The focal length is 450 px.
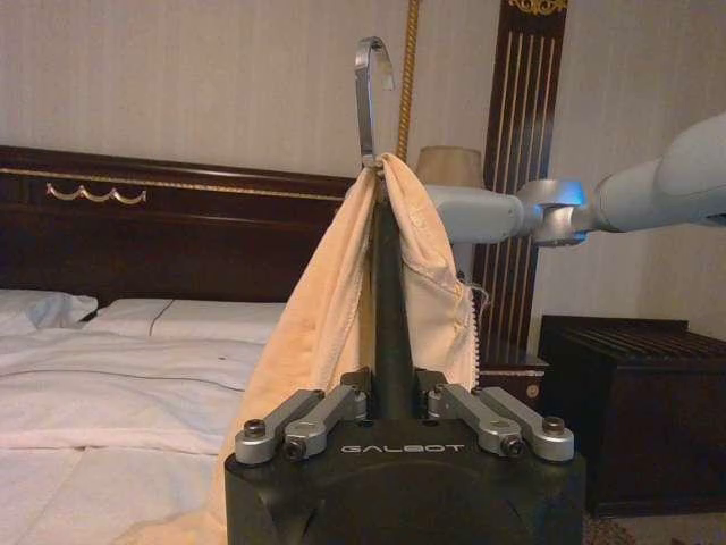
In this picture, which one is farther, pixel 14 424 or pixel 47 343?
pixel 47 343

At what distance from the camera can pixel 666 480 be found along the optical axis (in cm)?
168.1

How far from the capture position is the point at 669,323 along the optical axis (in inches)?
86.26

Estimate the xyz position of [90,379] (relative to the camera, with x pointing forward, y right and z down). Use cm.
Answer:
(87.0, -54.0, 19.9)

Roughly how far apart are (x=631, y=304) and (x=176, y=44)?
7.573 ft

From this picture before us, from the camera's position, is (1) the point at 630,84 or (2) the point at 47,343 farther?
(1) the point at 630,84

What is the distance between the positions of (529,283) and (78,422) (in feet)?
5.864

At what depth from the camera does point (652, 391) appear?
161.8cm

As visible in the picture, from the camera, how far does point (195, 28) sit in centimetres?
171.0

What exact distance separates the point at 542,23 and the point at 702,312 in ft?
5.278

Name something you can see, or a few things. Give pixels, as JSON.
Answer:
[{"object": "cloth", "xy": [323, 329]}, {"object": "hook", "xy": [365, 92]}]

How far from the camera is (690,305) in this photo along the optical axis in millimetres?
2215

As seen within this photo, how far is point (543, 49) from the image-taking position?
1926 millimetres

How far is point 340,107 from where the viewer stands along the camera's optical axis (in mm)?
1838

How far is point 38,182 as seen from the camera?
1.629 m

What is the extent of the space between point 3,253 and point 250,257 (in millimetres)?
890

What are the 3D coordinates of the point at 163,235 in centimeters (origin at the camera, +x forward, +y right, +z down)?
(173.0, -78.3, -16.5)

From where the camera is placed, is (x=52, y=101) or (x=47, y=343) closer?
(x=47, y=343)
